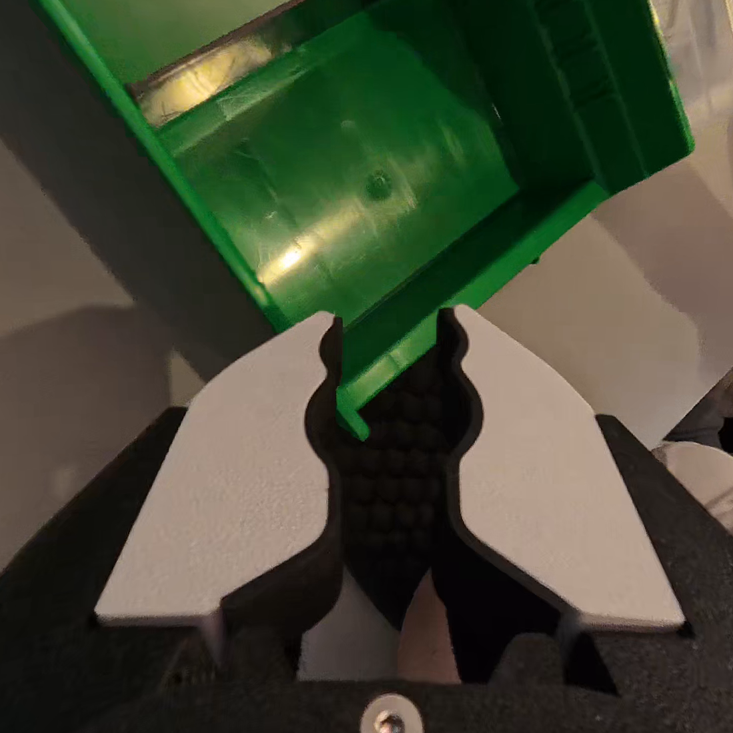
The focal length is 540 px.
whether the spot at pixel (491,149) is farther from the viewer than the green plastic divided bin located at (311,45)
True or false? True.
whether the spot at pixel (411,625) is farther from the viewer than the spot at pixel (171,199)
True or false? True.
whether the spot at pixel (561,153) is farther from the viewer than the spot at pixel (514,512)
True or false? True.
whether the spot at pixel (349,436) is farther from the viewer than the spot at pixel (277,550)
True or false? True.
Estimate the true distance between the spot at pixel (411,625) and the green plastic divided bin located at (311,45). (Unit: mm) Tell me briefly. Somewhere around 310 mm.
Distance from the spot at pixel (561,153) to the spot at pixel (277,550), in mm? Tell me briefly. Best guess: 298 mm.
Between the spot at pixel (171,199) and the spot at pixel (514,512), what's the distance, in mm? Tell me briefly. approx 231 mm
